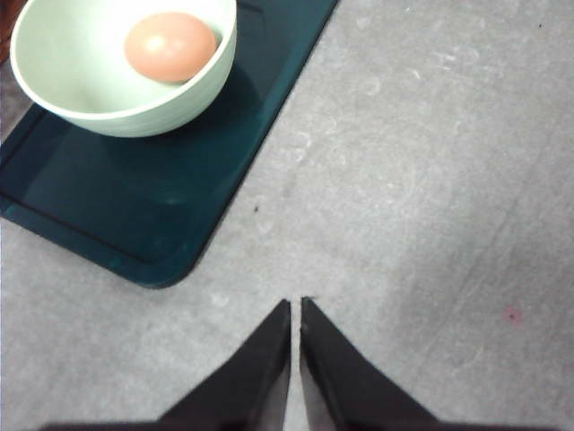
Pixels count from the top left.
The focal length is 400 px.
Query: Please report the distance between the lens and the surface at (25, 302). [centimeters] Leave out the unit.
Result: 24.6
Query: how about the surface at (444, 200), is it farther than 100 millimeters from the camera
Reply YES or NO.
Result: YES
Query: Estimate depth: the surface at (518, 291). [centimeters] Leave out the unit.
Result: 22.7
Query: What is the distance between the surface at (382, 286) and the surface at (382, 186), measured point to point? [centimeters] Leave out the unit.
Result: 6.3
